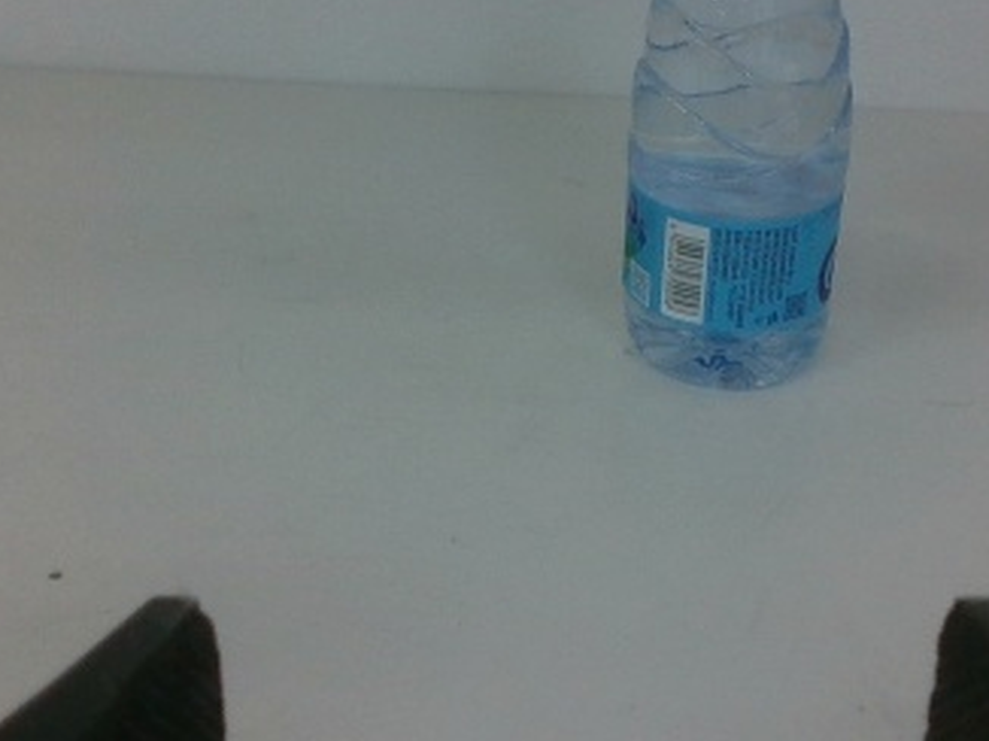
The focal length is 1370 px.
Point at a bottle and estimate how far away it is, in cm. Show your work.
Location: (741, 92)
Edge pixels: (636, 88), (851, 106)
Size in the image = √((851 - 636)² + (106 - 88)²) = 216 px
Actual size ≈ 6.1 cm
Distance = focal length · actual size / size in the image = 1370 · 6.1 / 216 = 38.7 cm
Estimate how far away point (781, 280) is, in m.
0.404
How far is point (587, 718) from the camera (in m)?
0.310
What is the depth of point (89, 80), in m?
0.662
